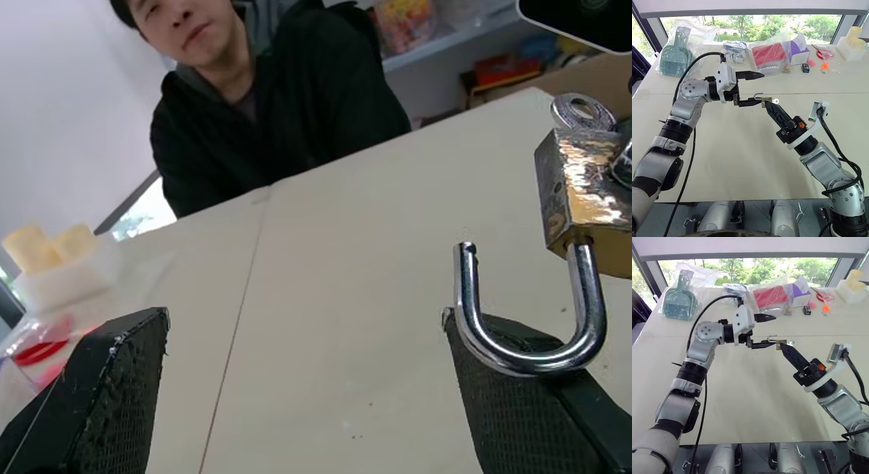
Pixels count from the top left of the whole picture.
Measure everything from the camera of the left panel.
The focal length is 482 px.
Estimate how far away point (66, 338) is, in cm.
51.6
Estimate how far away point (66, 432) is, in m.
0.061
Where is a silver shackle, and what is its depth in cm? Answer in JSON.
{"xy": [531, 361], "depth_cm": 6.8}
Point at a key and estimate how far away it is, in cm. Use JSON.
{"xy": [585, 112], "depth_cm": 9.6}
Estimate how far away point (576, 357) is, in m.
0.065
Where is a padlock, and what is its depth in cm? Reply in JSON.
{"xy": [593, 220], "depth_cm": 7.2}
